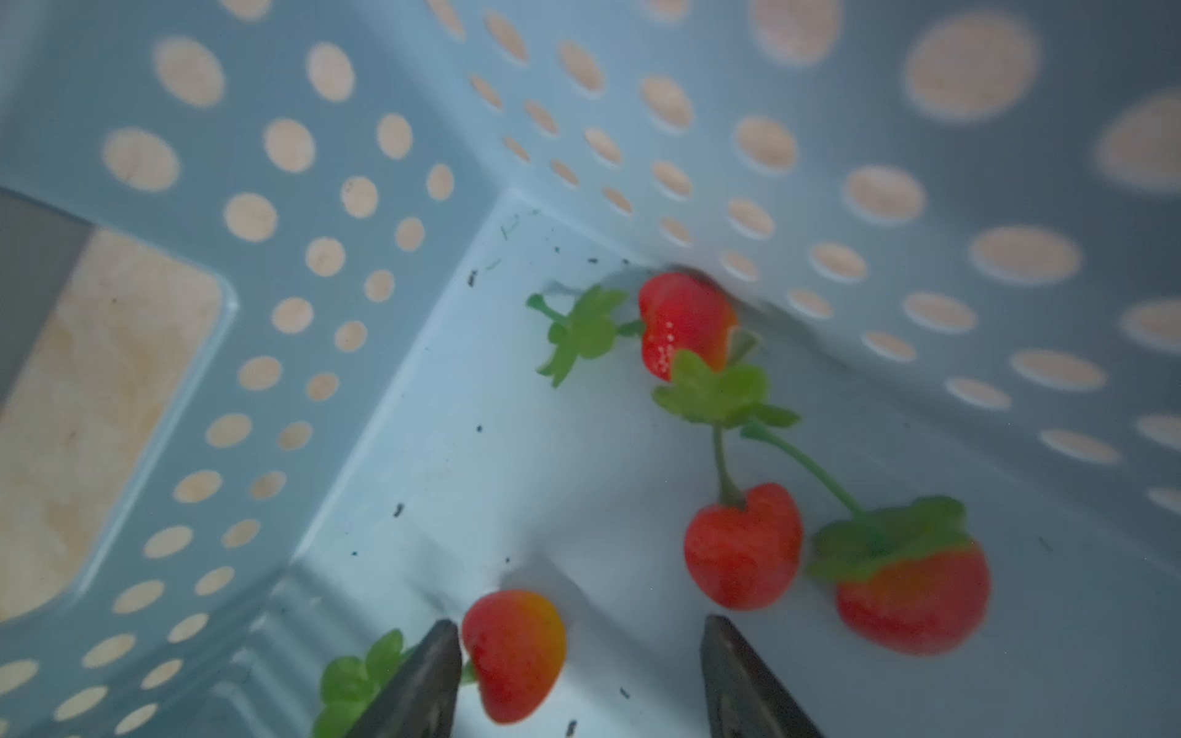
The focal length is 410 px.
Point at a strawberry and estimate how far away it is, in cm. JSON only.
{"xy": [514, 631], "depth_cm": 9.7}
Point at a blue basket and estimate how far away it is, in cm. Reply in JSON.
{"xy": [912, 170], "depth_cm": 4.6}
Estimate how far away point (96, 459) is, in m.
0.177
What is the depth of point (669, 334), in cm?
9.4
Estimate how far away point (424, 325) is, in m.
0.128
